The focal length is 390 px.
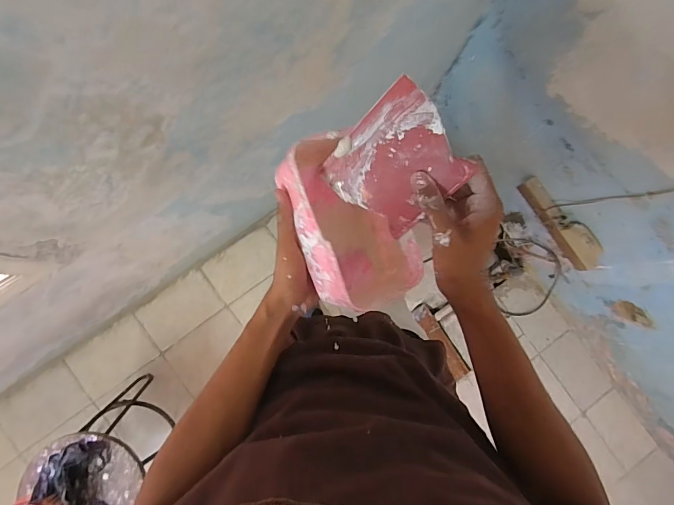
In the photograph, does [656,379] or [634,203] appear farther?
[656,379]

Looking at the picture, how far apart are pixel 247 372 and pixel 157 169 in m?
0.447

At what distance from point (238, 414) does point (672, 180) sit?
1.038m

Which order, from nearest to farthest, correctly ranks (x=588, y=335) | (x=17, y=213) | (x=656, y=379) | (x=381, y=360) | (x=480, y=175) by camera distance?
(x=480, y=175) → (x=381, y=360) → (x=17, y=213) → (x=656, y=379) → (x=588, y=335)

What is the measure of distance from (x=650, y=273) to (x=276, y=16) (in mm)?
1159

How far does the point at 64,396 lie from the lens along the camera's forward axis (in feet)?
4.707

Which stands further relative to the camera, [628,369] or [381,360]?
[628,369]

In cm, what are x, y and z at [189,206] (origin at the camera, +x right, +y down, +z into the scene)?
(-36.3, -11.4, 95.1)

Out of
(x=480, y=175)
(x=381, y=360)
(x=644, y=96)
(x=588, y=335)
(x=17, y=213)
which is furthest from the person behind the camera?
(x=588, y=335)

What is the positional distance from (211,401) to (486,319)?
11.33 inches

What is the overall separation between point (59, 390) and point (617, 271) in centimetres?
194.7

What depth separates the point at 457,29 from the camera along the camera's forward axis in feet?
3.356

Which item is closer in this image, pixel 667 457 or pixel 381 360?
pixel 381 360

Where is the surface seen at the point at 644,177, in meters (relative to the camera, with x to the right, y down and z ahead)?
(0.725, -0.177, 0.907)

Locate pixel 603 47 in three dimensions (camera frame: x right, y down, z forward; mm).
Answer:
(589, -452, 851)

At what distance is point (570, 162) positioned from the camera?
106.7 cm

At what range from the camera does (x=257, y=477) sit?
27.1 centimetres

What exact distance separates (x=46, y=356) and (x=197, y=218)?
0.822m

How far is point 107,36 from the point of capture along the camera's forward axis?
39.1cm

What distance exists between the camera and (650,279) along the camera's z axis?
107.6 centimetres

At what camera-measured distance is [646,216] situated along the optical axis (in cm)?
97.4

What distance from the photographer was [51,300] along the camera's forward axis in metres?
0.915

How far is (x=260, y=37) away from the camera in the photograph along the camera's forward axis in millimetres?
553
